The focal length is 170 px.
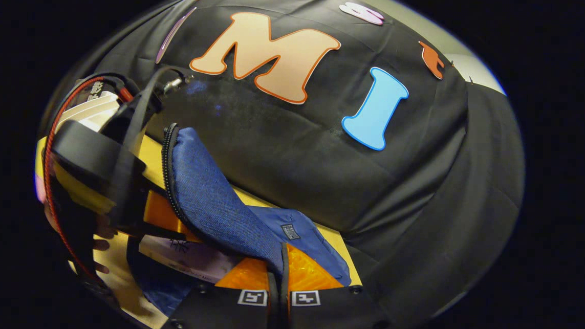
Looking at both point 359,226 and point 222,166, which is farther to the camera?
point 359,226

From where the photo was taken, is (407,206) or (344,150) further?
(407,206)

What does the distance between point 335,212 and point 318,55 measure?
1.962ft

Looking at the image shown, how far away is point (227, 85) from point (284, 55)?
20.0 centimetres

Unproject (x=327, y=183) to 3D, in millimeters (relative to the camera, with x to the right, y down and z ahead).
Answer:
(114, 68, 514)

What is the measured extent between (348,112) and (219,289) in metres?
0.512

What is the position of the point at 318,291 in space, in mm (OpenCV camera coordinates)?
(15, 74, 60)

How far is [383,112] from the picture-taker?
1.476 ft

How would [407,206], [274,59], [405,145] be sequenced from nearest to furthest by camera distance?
[274,59] → [405,145] → [407,206]

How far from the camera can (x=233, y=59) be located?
377 millimetres

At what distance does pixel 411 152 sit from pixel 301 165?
1.390 ft

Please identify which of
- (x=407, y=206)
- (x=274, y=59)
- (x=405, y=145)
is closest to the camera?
(x=274, y=59)

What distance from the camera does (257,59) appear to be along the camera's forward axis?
1.262ft

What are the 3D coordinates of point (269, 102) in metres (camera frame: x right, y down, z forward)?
(-0.062, -0.205, 0.439)

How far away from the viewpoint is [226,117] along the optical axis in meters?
0.452

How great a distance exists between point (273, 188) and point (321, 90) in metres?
0.373

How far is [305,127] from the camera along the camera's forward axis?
0.463 metres

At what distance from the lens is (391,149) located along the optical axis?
0.488 metres

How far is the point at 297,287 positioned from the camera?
0.070 meters

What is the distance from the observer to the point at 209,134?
469mm

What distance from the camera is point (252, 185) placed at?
20.29 inches

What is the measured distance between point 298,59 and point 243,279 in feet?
1.768
